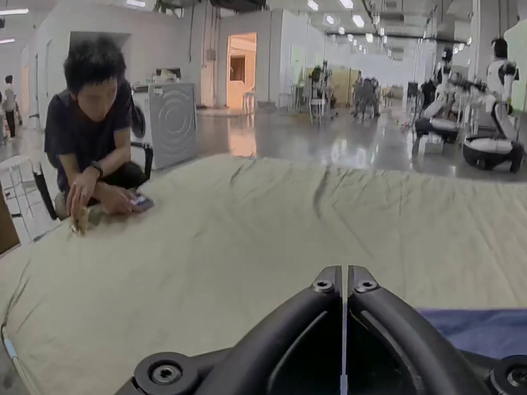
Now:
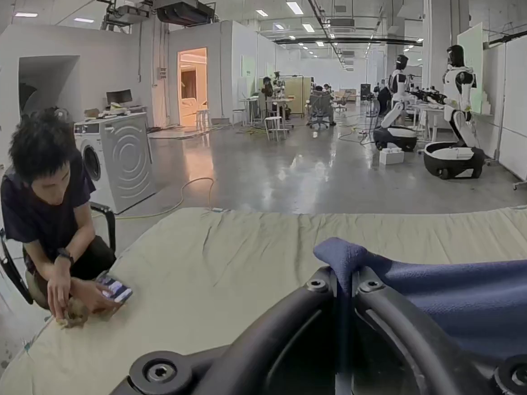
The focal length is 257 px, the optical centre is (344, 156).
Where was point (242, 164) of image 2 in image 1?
[284, 141]
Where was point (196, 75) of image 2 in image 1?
[245, 60]
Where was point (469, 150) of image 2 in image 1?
[508, 144]
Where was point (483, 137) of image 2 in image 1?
[525, 136]
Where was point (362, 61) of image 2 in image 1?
[411, 58]
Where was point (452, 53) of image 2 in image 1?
[496, 45]
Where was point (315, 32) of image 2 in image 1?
[365, 26]
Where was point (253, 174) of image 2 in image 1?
[295, 150]
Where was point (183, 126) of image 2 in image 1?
[230, 106]
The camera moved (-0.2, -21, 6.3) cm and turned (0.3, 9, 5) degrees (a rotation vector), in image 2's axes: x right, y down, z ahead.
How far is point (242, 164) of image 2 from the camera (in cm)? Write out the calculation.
Match in image 1: (284, 141)
Lens distortion: small
With the camera's turn undone = (284, 141) rotated by (-0.3, -9, -5) degrees = (238, 149)
Disparity in y = 149 - 164 = -15 px
Pixels from centre = 149 - 156 = -7 px
Depth = (focal length * move down - pixels from centre * move ahead) / disparity = (257 * (-21) - (-7) * 6.3) / (-15) = (-5397 - (-44.1)) / (-15) = -5352.9 / (-15) = 356.9 cm
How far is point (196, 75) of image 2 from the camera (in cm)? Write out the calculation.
Match in image 1: (245, 60)
Lens distortion: too large to triangulate
Depth by eye ~ 631.1 cm
